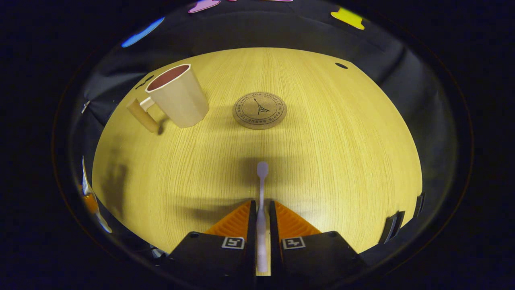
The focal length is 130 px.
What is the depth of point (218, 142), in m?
0.19
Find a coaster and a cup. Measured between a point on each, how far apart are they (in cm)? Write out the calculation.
Coaster: at (260, 108), depth ≈ 21.9 cm
Cup: at (174, 90), depth ≈ 13.0 cm
Gap across the image ≈ 11.6 cm
Depth gap = 21.9 - 13.0 = 8.9 cm
Distance = sqrt(gap across the image^2 + depth gap^2) = sqrt(11.6^2 + 8.9^2) = 14.6 cm
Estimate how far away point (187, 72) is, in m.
0.13
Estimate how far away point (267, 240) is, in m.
0.12
